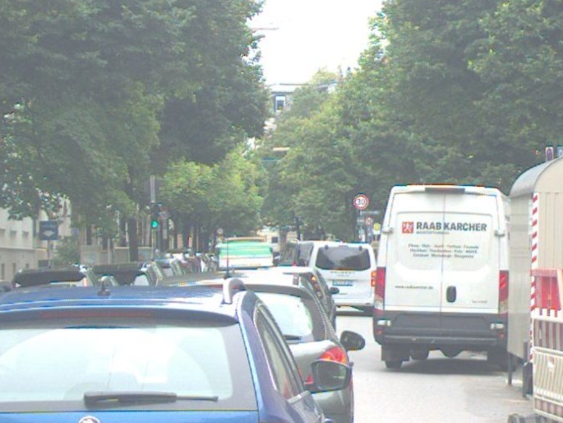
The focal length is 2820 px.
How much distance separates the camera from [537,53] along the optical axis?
44.7m

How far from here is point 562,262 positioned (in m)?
32.4

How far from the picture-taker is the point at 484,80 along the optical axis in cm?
4674

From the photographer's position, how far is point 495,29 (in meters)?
45.6

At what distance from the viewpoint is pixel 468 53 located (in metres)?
46.4

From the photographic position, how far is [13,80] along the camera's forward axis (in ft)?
140

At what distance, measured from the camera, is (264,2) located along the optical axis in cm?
4490
